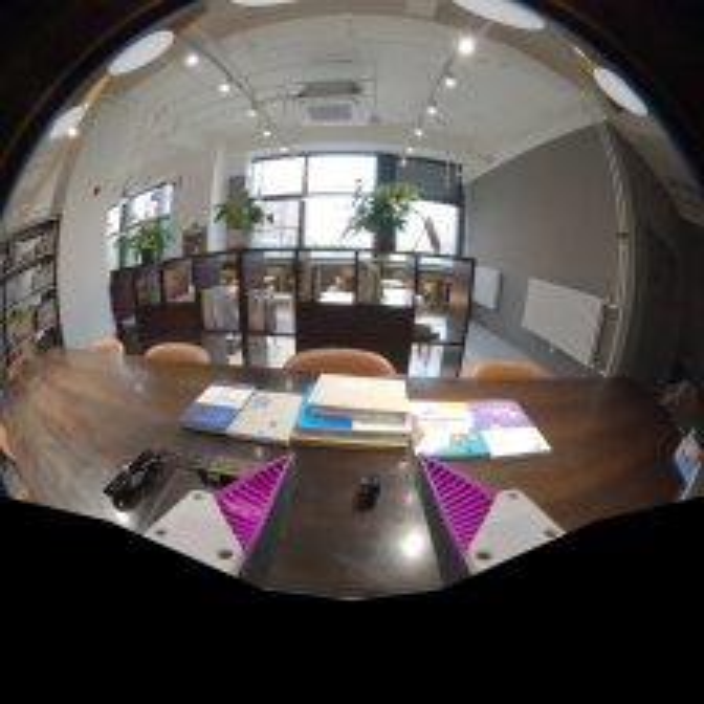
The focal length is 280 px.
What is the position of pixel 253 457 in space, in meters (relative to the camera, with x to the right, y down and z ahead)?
(-0.227, 0.242, 0.567)

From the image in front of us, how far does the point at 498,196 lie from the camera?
390.8 cm

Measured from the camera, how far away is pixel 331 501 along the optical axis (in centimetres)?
46.9

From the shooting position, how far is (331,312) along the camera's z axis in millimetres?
1751

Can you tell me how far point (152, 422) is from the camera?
0.62 meters

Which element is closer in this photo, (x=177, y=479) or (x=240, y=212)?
(x=177, y=479)

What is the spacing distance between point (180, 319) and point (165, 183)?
241.45 inches

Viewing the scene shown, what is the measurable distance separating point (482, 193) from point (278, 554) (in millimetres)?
6193

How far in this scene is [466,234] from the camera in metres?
5.57

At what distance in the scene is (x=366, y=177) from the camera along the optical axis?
214.20 inches

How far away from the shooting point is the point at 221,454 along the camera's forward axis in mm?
561

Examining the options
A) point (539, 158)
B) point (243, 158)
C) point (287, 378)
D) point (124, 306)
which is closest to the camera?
point (287, 378)

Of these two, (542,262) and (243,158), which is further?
(243,158)

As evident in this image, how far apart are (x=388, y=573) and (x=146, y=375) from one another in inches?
43.02

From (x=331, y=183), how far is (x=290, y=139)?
1.50m

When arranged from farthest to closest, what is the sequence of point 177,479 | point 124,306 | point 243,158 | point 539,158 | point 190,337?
1. point 243,158
2. point 539,158
3. point 124,306
4. point 190,337
5. point 177,479

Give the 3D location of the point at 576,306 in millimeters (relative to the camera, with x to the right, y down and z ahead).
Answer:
(2472, -494, 2229)

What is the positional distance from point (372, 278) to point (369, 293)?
0.10 metres

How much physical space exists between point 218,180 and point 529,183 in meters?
6.41

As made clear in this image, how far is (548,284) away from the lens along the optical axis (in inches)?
108.98

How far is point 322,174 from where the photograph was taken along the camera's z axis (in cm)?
543.0

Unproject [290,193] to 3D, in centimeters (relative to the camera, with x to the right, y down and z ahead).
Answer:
(-146.1, -372.8, 561.5)

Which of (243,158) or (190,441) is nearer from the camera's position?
(190,441)
